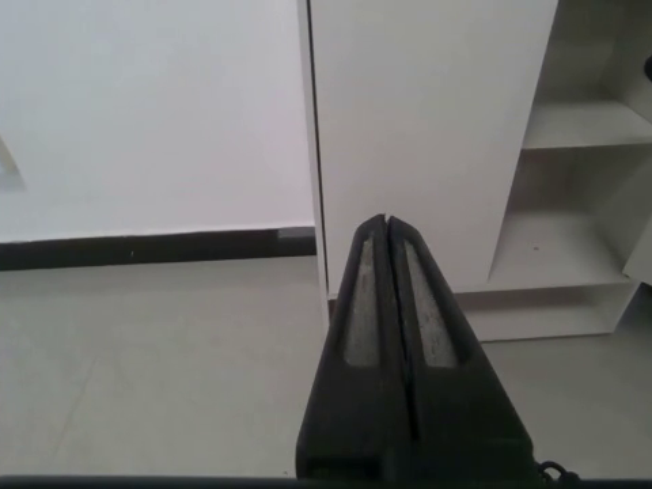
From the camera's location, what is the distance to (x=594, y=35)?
613mm

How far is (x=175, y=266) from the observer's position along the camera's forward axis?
2.727ft

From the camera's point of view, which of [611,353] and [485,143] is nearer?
[485,143]

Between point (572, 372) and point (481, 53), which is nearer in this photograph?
point (481, 53)

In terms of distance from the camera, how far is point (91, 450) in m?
0.602

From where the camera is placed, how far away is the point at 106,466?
578mm

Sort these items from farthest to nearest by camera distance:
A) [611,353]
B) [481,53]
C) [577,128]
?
[611,353], [577,128], [481,53]

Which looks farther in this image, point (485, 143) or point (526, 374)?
point (526, 374)

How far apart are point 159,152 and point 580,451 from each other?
770mm

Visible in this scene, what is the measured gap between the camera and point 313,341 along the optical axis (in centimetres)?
70.8

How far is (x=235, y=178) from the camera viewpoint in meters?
0.759

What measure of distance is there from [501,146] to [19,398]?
0.756 metres

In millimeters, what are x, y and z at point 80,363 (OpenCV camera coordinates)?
(-386, 187, 700)

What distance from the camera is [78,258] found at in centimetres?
82.9

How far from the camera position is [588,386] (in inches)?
25.25

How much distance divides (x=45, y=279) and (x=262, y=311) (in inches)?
16.44

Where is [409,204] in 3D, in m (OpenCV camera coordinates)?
(0.099, -0.048, 0.521)

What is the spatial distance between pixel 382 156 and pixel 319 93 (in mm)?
98

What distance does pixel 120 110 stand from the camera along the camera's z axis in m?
0.685

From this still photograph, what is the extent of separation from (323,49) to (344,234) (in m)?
0.217

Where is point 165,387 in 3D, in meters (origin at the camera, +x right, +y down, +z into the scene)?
(-0.243, 0.216, 0.666)

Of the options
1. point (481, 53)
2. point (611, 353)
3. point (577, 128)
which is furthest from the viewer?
point (611, 353)

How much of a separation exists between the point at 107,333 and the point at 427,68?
2.110 feet
